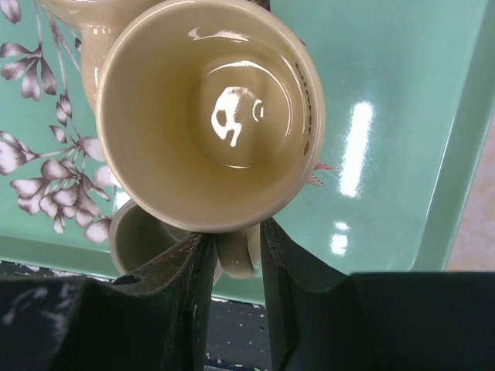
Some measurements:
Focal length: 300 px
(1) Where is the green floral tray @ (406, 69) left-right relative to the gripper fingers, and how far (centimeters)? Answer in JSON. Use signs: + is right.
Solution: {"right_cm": 9.8}
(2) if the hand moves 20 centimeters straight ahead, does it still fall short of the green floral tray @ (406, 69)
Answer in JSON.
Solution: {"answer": false}
